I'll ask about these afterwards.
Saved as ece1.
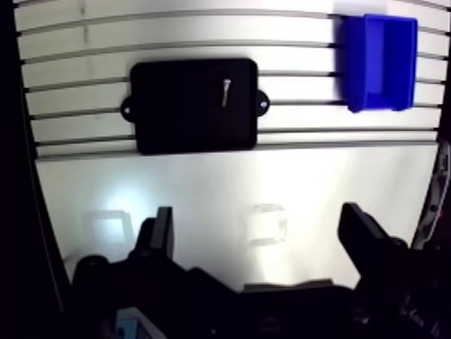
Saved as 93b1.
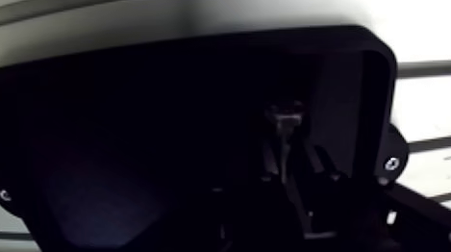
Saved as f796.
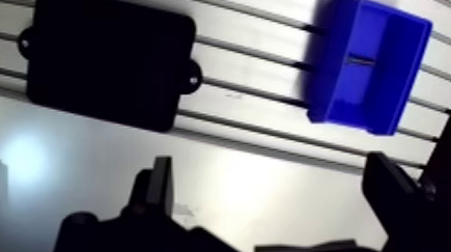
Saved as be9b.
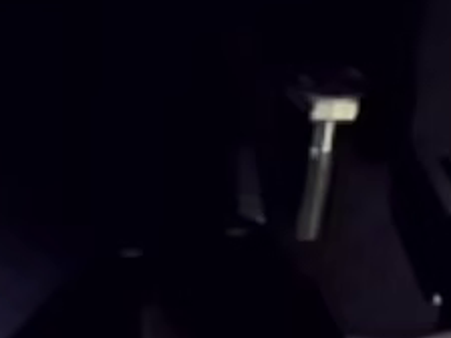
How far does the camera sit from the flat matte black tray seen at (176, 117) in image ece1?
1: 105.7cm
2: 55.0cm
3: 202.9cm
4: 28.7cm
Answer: 2
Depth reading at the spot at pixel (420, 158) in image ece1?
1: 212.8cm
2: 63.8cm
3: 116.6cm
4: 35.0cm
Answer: 2
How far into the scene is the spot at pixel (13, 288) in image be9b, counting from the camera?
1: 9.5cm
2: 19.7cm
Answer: 2
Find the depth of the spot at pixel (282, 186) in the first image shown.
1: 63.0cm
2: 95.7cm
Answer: 1
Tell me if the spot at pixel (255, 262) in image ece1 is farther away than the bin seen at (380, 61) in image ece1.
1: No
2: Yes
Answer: 2
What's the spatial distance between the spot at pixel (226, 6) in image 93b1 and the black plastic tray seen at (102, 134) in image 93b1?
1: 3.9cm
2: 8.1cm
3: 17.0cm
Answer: 2
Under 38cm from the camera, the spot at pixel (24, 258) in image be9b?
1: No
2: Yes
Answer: 2
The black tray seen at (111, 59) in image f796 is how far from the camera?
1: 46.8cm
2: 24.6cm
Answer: 1
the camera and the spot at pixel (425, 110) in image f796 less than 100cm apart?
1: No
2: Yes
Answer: 2
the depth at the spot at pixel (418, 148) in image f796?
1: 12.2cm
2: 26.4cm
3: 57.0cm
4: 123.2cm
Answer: 3
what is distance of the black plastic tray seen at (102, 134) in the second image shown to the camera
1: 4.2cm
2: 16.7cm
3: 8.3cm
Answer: 2
